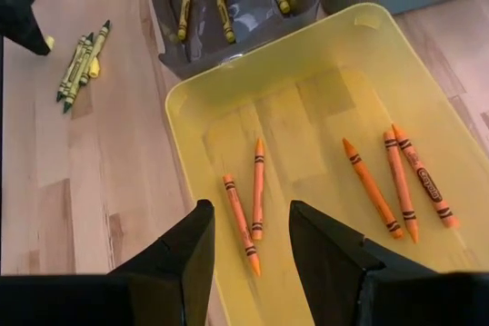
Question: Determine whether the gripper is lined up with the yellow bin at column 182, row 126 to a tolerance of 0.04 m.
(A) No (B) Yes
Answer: A

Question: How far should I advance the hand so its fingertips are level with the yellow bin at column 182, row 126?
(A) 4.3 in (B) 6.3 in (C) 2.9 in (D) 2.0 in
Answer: B

